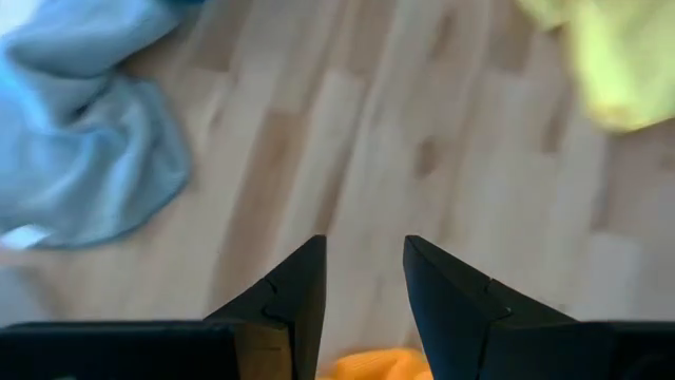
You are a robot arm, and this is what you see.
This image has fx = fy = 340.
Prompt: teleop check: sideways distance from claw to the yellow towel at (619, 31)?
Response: Right by 23.3 cm

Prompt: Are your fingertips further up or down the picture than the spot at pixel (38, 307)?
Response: Up

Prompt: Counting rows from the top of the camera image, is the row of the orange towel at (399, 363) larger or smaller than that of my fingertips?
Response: Larger

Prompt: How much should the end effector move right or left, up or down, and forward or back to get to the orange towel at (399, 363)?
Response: Right by 3.7 cm, down by 16.6 cm, forward by 11.3 cm

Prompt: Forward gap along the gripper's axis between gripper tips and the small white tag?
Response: Approximately 15.5 cm

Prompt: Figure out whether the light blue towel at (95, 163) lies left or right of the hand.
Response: Left

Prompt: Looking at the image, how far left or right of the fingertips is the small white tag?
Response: Left by 27.3 cm

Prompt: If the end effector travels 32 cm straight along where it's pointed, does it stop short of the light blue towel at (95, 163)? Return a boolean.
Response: False

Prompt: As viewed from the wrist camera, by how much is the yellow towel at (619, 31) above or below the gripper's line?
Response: Up by 8.8 cm

